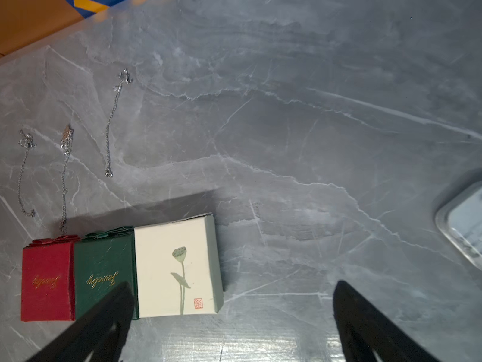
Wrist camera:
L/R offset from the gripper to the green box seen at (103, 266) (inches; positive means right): -5.9
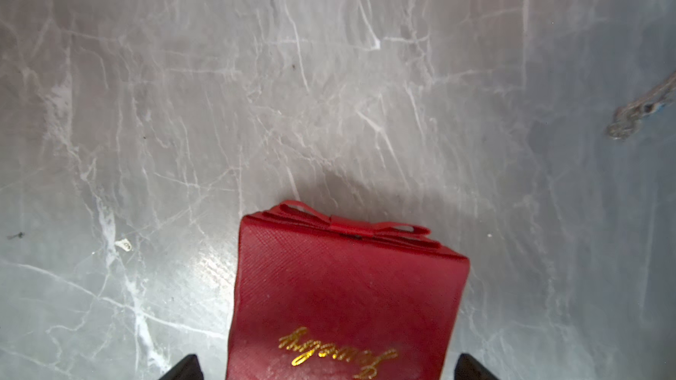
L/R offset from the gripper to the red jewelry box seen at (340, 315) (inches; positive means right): 0.2
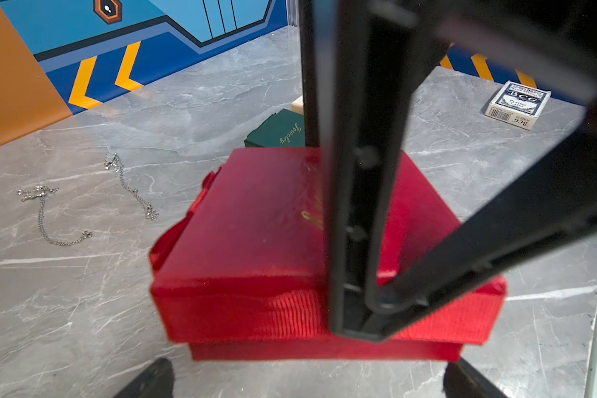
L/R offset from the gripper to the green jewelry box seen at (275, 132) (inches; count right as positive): -1.7
